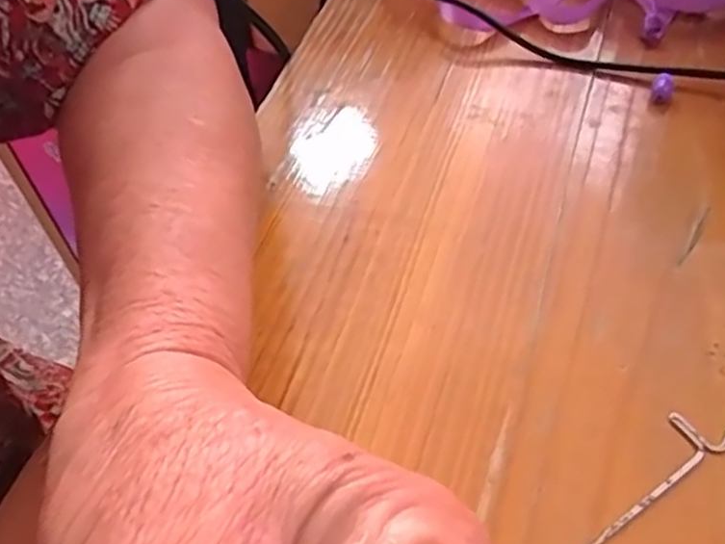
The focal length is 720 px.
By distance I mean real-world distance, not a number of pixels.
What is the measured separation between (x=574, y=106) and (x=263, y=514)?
0.815 ft

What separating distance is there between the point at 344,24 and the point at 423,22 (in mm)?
41

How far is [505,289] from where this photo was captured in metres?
0.25

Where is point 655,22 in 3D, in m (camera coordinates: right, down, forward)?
(0.139, -0.119, 0.337)

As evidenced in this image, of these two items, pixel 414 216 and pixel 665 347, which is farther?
pixel 414 216

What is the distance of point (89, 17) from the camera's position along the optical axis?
0.24m

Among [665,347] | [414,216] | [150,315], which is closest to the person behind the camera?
[150,315]

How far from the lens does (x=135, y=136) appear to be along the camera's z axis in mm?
221

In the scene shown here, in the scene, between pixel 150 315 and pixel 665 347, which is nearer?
pixel 150 315

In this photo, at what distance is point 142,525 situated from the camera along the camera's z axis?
108mm

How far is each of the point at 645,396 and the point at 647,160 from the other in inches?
4.33

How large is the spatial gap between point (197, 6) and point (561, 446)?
0.20 meters

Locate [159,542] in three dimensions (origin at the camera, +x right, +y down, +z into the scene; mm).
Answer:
(-29, 39, 106)

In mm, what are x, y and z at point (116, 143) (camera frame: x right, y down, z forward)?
(-75, -39, 222)

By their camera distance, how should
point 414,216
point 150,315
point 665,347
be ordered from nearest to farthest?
point 150,315
point 665,347
point 414,216

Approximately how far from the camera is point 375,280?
0.26m

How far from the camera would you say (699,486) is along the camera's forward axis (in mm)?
203

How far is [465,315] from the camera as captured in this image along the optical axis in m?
0.24

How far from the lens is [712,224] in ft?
0.88

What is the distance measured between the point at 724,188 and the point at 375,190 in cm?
13.7

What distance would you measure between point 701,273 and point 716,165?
6.1 cm

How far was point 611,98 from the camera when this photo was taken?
0.31m
